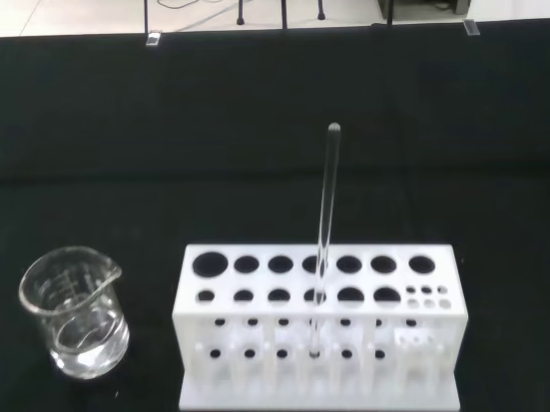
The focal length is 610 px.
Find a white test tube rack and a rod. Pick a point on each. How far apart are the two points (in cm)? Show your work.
White test tube rack: at (393, 314), depth ≈ 46.8 cm
Rod: at (333, 135), depth ≈ 38.5 cm
Gap in the image plane ≈ 14.2 cm
Depth gap = 46.8 - 38.5 = 8.3 cm
Total distance = √(gap in the image plane² + depth gap²) = √(14.2² + 8.3²) = 16.4 cm
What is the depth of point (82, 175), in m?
0.725
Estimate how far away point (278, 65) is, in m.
0.894
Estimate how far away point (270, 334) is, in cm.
48.8
